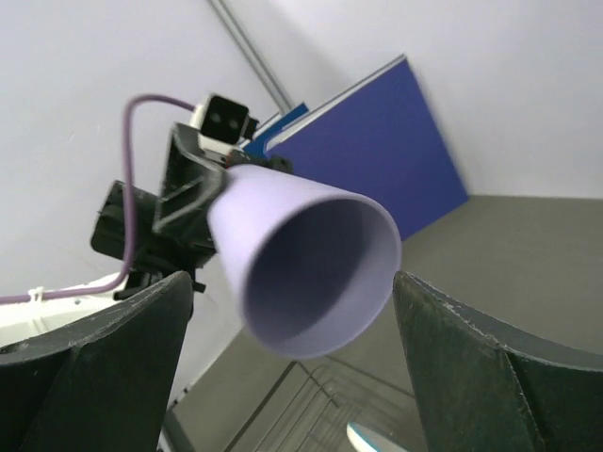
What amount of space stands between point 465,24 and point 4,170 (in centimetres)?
80.0

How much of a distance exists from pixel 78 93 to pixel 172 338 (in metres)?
0.754

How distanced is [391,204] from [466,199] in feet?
0.528

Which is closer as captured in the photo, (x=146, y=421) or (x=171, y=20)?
(x=146, y=421)

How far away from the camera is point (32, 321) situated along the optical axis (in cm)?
35.7

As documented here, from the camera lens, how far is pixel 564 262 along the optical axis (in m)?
0.531

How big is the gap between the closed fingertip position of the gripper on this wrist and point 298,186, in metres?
0.051

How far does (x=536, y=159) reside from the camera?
1.968ft

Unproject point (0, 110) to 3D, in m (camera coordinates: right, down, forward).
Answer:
(-0.529, -0.208, 0.642)

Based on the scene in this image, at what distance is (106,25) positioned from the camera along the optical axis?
2.337 ft

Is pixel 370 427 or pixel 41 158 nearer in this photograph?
pixel 370 427

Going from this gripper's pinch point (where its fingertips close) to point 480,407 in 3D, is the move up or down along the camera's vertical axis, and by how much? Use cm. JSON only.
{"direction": "down", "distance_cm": 1.9}

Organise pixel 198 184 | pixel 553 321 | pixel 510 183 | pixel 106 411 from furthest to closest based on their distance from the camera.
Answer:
pixel 510 183 > pixel 553 321 > pixel 198 184 > pixel 106 411

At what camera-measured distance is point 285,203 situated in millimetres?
163

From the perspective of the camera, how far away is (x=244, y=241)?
161 millimetres

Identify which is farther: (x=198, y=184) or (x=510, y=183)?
(x=510, y=183)

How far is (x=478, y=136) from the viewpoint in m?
0.641

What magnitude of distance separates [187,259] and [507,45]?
50.8cm

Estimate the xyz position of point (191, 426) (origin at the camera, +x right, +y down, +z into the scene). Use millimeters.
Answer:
(-213, 382, 709)

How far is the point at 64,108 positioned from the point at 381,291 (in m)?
0.749

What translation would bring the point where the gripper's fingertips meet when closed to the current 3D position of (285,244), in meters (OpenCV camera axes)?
(-0.006, -0.010, 0.091)

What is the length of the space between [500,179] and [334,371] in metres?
0.459

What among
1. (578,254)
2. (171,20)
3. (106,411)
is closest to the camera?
(106,411)

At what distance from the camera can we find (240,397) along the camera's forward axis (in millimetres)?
693

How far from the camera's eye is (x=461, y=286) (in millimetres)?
600

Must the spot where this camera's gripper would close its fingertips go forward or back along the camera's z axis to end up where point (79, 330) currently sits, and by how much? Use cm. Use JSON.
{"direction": "back", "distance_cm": 6.2}

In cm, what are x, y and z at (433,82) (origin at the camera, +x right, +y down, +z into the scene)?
(22.4, -24.9, 62.1)
